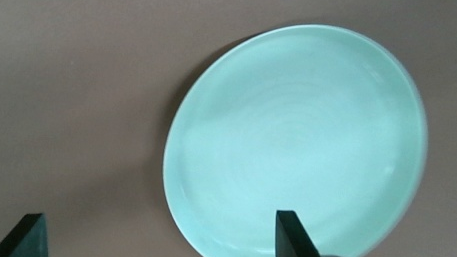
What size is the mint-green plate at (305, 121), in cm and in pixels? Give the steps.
Real size ~ 18.8 cm
Opposite edges: (165, 187), (424, 113)
Size in the image = sqrt((424 - 165)**2 + (187 - 113)**2) = 269 px
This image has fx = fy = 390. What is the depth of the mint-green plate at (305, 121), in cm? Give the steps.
Distance from the camera = focal length * real size / size in the image = 390 * 18.8 / 269 = 27.3 cm
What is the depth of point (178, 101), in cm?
25.3
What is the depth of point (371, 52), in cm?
25.8
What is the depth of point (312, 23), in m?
0.255
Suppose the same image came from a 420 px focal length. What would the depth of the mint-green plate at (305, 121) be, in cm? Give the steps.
Distance from the camera = focal length * real size / size in the image = 420 * 18.8 / 269 = 29.4 cm
